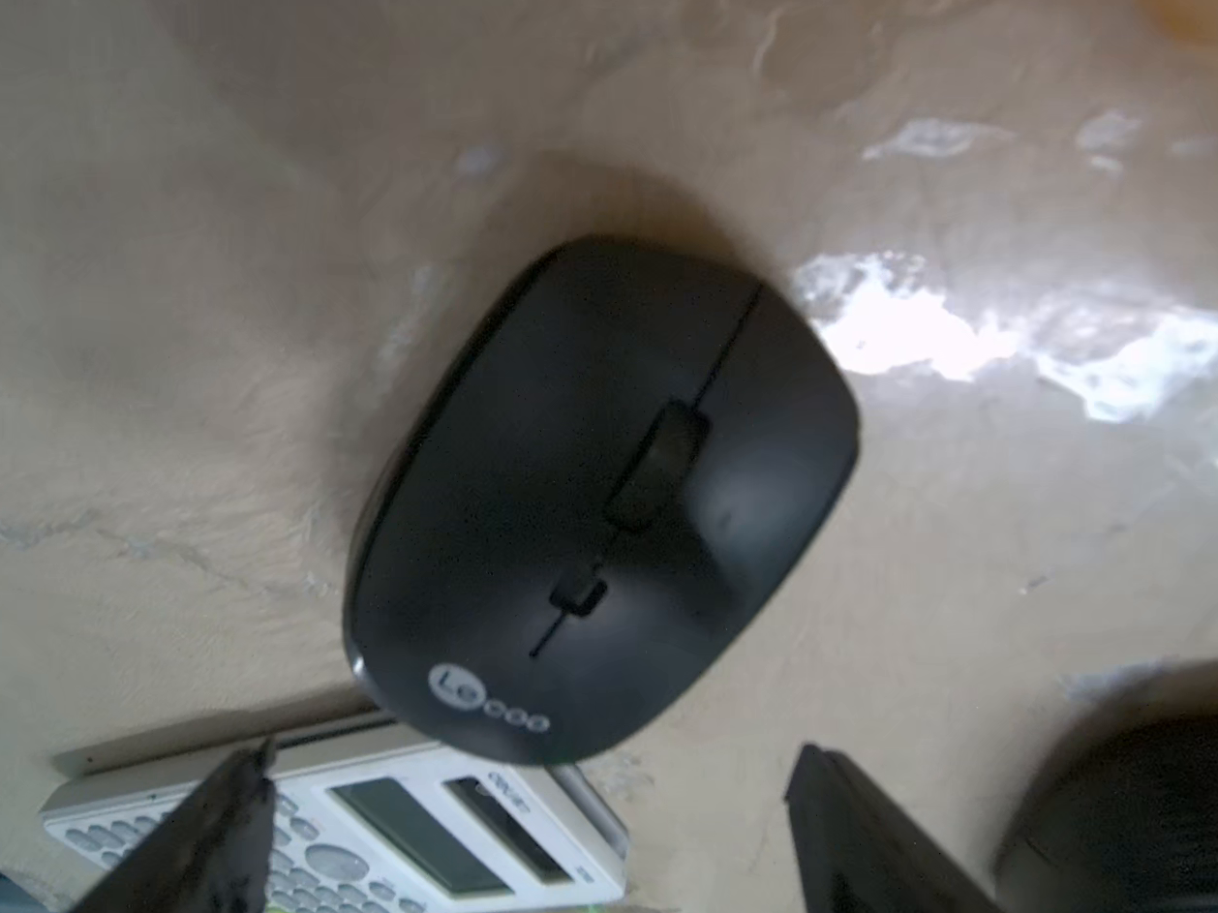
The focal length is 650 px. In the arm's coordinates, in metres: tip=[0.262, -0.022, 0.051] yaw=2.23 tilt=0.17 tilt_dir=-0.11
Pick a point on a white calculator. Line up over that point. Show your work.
White calculator: at (416, 829)
Where the gripper would land: (558, 712)
Gap right in the image ≈ -0.038 m
Gap up in the image ≈ -0.080 m
Image right, in the arm's axes = (cos(yaw), sin(yaw)) = (cos(2.23), sin(2.23)) = (-0.612, 0.790)
Image up, in the arm's axes = (-sin(yaw), cos(yaw)) = (-0.790, -0.612)
Move = gap right × image right + gap up × image up = -0.038 × (-0.612, 0.790) + (-0.080) × (-0.790, -0.612) = (0.086, 0.019) m
New position = tip + move = (0.262, -0.022) + (0.086, 0.019) = (0.348, -0.003) m
Distance to move = √(0.086² + 0.019²) = 0.088 m
Lined up already (within 0.02 m)? 0.088 ≥ 0.02, so no
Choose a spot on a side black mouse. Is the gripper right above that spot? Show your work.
Side black mouse: at (610, 486)
Where the gripper would land: (558, 712)
Gap right in the image ≈ 0.006 m
Gap up in the image ≈ 0.040 m
Image right, in the arm's axes = (cos(yaw), sin(yaw)) = (cos(2.23), sin(2.23)) = (-0.612, 0.790)
Image up, in the arm's axes = (-sin(yaw), cos(yaw)) = (-0.790, -0.612)
Move = gap right × image right + gap up × image up = 0.006 × (-0.612, 0.790) + 0.040 × (-0.790, -0.612) = (-0.035, -0.020) m
New position = tip + move = (0.262, -0.022) + (-0.035, -0.020) = (0.227, -0.042) m
Distance to move = √((-0.035)² + (-0.020)²) = 0.040 m
Lined up (within 0.02 m)? 0.040 ≥ 0.02, so no
